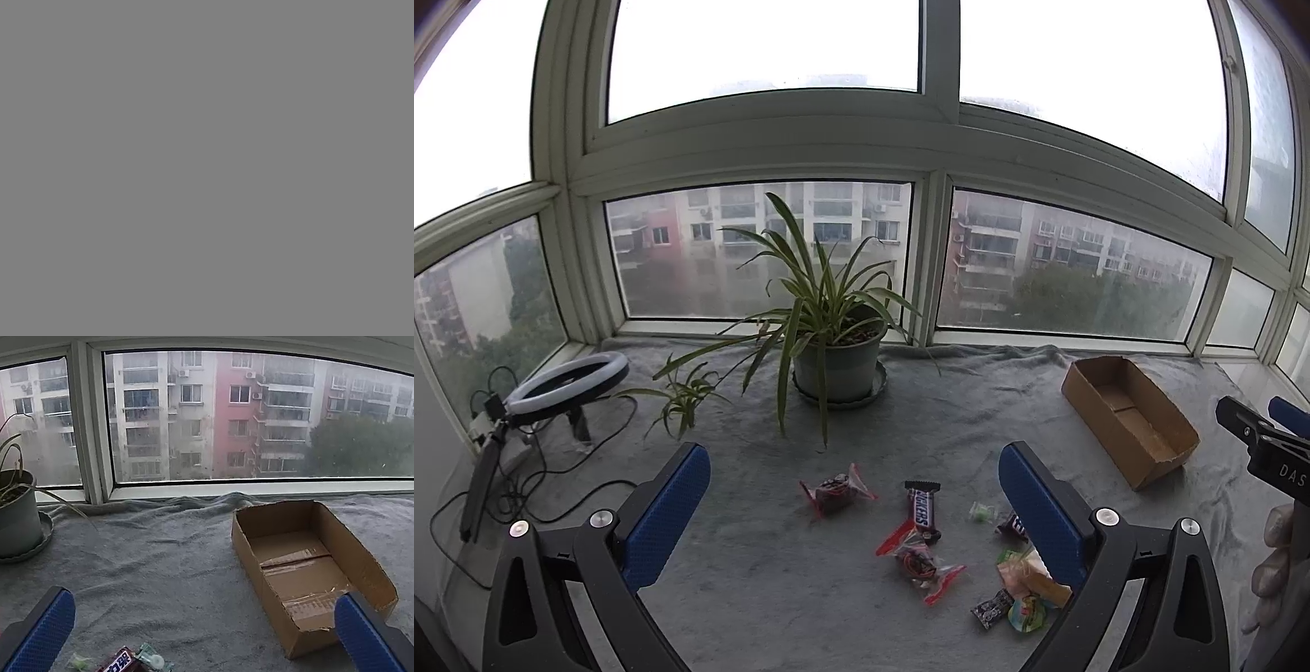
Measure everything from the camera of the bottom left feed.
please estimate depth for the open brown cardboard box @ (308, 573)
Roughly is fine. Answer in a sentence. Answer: The open brown cardboard box @ (308, 573) has a depth from the camera of 47 cm.
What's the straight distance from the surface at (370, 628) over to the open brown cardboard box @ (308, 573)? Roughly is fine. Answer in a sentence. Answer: Going straight from the surface at (370, 628) to the open brown cardboard box @ (308, 573) covers 41 cm.
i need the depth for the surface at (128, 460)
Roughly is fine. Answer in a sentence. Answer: As far as I can tell, the surface at (128, 460) is 63 cm from the camera.
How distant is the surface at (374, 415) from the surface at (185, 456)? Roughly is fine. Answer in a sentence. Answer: The real-world distance between the surface at (185, 456) and the surface at (374, 415) is approximately 44 cm.
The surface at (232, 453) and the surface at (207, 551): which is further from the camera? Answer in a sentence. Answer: Between the surface at (232, 453) and the surface at (207, 551), the one lying at greater depth is the surface at (232, 453).
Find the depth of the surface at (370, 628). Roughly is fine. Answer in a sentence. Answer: The distance between the lens and the surface at (370, 628) is 8 cm.
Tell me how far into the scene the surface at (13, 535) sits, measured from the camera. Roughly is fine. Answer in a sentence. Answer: The surface at (13, 535) appears at a camera distance of 44 cm.
